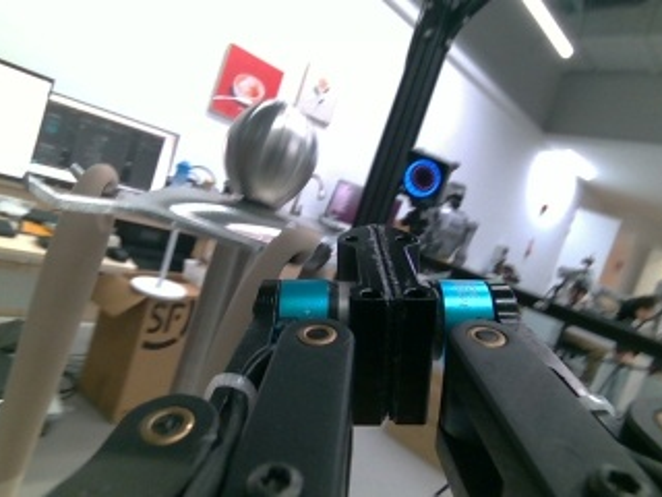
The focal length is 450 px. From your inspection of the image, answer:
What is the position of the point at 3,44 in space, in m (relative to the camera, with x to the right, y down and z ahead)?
(-1.683, -1.046, 2.268)

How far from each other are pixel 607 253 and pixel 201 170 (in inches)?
203.61

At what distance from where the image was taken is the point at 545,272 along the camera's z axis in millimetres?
6188

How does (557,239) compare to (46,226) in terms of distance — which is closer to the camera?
(46,226)

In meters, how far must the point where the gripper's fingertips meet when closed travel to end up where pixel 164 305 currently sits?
1.703

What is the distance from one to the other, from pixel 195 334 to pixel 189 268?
74.99 inches

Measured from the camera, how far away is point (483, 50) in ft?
15.568

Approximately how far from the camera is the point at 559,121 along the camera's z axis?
573.8 cm

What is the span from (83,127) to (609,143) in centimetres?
584.0

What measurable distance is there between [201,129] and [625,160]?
5059 millimetres

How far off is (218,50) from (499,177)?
3724mm

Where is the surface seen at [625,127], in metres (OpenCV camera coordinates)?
(3.489, -1.432, 5.262)

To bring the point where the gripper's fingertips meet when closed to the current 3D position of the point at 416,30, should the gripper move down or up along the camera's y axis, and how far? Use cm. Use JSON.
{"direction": "up", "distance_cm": 65.6}

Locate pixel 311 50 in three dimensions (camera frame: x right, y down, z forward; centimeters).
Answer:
(-14.9, -150.9, 340.5)

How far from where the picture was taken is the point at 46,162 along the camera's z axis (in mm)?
1569

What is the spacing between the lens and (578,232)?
5.911 meters

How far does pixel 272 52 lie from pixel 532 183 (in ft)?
13.419

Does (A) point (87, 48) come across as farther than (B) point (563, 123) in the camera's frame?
No

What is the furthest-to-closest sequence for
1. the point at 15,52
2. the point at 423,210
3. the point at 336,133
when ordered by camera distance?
the point at 336,133, the point at 15,52, the point at 423,210

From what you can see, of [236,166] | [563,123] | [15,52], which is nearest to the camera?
[236,166]

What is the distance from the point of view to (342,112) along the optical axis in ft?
12.137

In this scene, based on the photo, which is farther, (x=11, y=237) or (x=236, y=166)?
(x=11, y=237)

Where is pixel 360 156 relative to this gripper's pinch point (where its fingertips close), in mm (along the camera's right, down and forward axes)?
(251, -806, 3783)

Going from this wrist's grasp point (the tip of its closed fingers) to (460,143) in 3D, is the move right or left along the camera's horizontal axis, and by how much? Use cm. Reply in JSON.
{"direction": "right", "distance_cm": 138.8}

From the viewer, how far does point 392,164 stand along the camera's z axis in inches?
53.45

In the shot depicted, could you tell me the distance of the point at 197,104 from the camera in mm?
2961

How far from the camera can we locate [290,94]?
3.391 m
